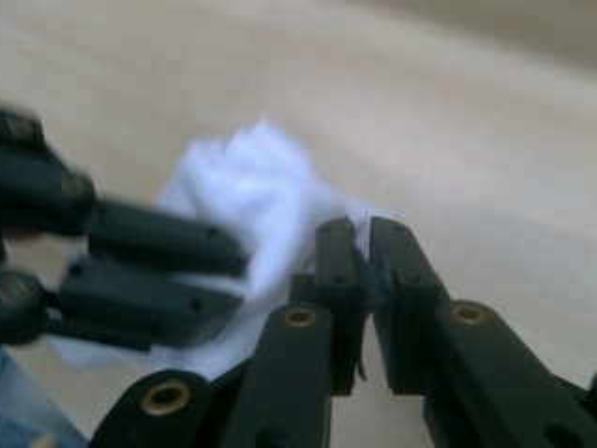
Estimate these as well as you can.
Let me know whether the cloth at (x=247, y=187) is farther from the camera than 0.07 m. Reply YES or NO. YES
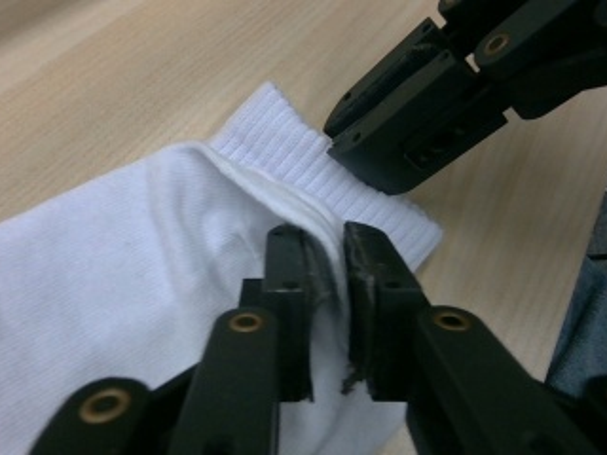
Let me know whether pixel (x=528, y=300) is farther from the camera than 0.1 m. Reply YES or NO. YES
